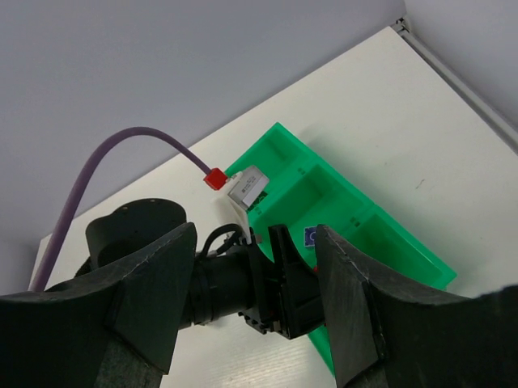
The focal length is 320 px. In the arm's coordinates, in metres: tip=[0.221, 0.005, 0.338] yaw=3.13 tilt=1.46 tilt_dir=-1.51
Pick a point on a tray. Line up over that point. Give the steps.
Tray: at (388, 242)
Where the gripper would land: (396, 331)
Error right in the image ≈ 0.019 m, after correcting for the viewing angle (in raw pixels, the point is left of the landing spot)
Error up in the image ≈ 0.091 m
Image right, in the arm's axes = (cos(yaw), sin(yaw)) = (cos(3.13), sin(3.13)) = (-1.000, 0.012)
Image up, in the arm's axes = (-sin(yaw), cos(yaw)) = (-0.012, -1.000)
Move = error right × image right + error up × image up = 0.019 × (-1.000, 0.012) + 0.091 × (-0.012, -1.000) = (-0.020, -0.091) m
Target = tip + move = (0.221, 0.005) + (-0.020, -0.091) = (0.201, -0.086) m
Length of the move = √((-0.020)² + (-0.091)²) = 0.093 m
Lined up before moving (within 0.02 m)? 0.093 ≥ 0.02, so no
